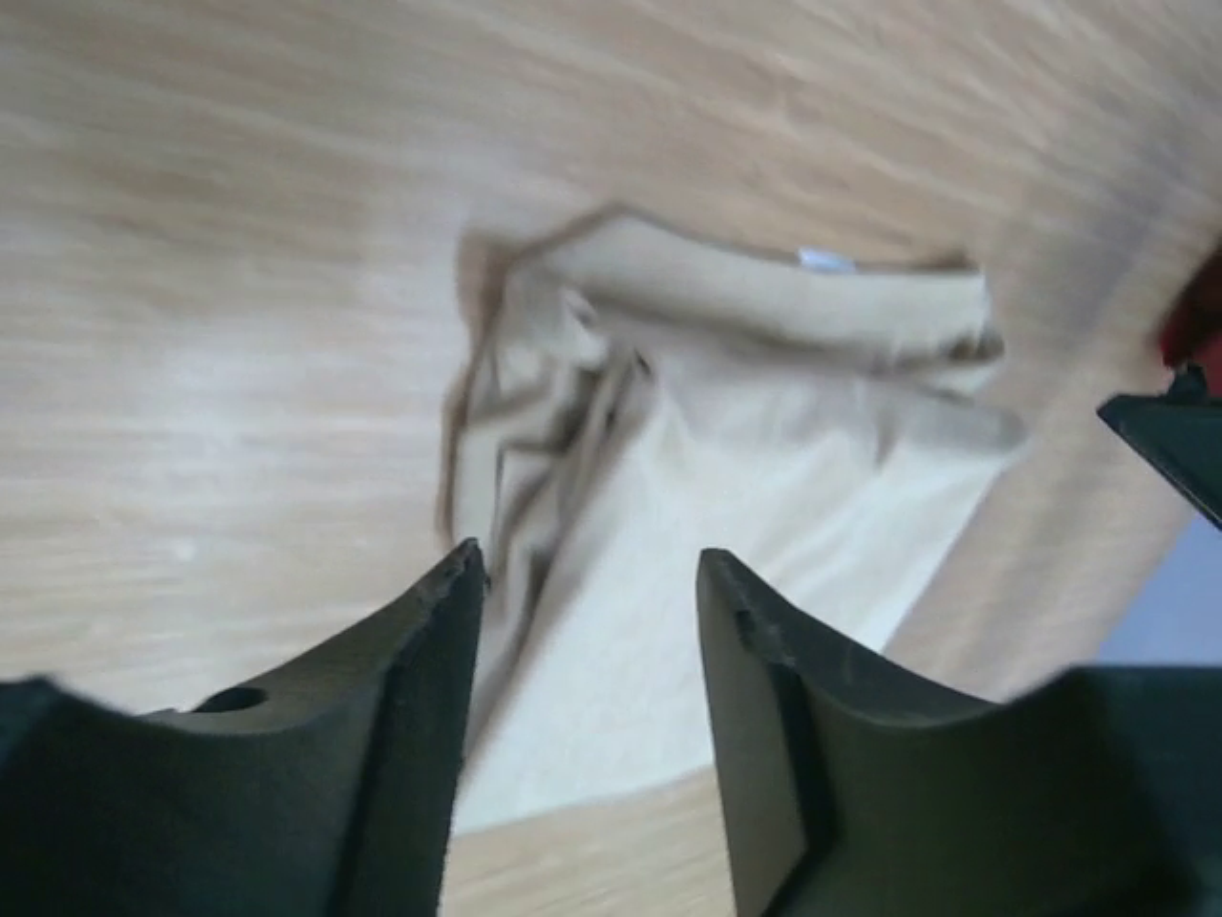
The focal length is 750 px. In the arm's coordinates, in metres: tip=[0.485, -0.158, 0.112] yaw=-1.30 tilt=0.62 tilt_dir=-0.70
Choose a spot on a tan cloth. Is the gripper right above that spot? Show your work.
Tan cloth: at (680, 396)
Going straight down, the gripper lands at: (435, 383)
Gap right in the picture ≈ 0.056 m
Gap up in the picture ≈ 0.000 m
Picture right, in the arm's axes = (cos(yaw), sin(yaw)) = (cos(-1.30), sin(-1.30)) = (0.267, -0.964)
Picture up, in the arm's axes = (-sin(yaw), cos(yaw)) = (0.964, 0.267)
Move = gap right × picture right + gap up × picture up = 0.056 × (0.267, -0.964) + 0.000 × (0.964, 0.267) = (0.015, -0.054) m
Goal = tip + move = (0.485, -0.158) + (0.015, -0.054) = (0.500, -0.212) m
Length of the move = √(0.015² + (-0.054)²) = 0.056 m
Lined up (within 0.02 m)? 0.056 ≥ 0.02, so no
